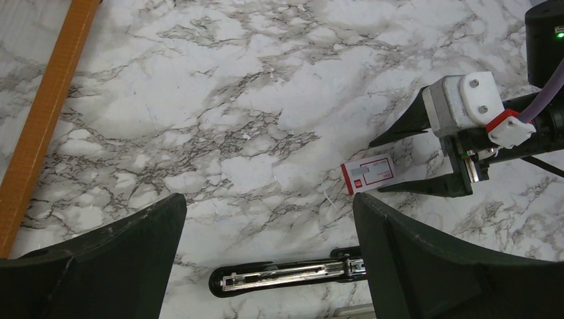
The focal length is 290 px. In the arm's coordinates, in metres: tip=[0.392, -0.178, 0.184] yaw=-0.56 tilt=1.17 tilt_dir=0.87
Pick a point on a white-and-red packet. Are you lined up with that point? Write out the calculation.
White-and-red packet: at (369, 173)
Where the gripper would land if lowered vertically: (227, 222)
Offset right in the image ≈ 0.169 m
Offset up in the image ≈ 0.062 m
Image right, in the arm's axes = (cos(yaw), sin(yaw)) = (cos(-0.56), sin(-0.56)) = (0.847, -0.531)
Image up, in the arm's axes = (-sin(yaw), cos(yaw)) = (0.531, 0.847)
Move = offset right * image right + offset up * image up = 0.169 * (0.847, -0.531) + 0.062 * (0.531, 0.847) = (0.176, -0.037) m
New position = tip + move = (0.392, -0.178) + (0.176, -0.037) = (0.568, -0.215) m
Distance to move = sqrt(0.176^2 + (-0.037)^2) = 0.180 m
Lined up (within 0.02 m)? 0.180 >= 0.02, so no
